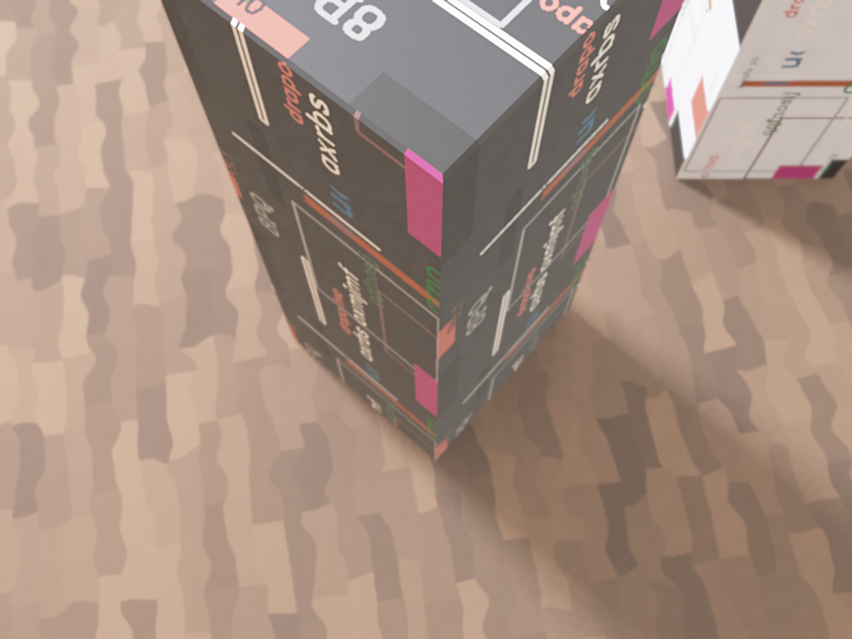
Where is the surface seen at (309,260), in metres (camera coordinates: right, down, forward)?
(-0.030, -0.015, 0.232)

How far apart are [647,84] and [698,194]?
0.157m

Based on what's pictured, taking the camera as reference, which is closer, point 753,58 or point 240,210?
point 753,58

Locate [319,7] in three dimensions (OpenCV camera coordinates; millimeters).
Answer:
(-18, -52, 152)

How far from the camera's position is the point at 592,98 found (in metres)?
0.177

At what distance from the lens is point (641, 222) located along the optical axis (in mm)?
349

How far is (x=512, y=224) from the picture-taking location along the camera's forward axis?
0.190 meters

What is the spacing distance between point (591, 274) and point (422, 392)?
0.114 metres

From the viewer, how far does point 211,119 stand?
0.200 meters

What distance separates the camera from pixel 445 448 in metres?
0.315

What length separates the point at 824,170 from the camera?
350mm

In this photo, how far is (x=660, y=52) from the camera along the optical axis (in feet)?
0.645

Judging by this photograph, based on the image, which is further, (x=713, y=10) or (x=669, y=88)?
(x=669, y=88)

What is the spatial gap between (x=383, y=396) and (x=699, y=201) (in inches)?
5.93

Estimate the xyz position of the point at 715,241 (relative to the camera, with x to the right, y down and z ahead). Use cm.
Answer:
(11.0, -3.0, 34.6)

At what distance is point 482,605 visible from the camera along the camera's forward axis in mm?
296

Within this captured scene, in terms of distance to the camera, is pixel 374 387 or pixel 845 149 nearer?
pixel 374 387

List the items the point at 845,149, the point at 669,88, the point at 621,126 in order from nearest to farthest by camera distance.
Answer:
the point at 621,126
the point at 845,149
the point at 669,88

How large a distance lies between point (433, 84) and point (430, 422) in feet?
0.475

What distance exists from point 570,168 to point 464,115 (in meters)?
0.061

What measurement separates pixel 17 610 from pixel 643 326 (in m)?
0.235

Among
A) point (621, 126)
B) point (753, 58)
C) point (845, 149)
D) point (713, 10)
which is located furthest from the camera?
point (845, 149)

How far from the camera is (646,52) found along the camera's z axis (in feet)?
0.613
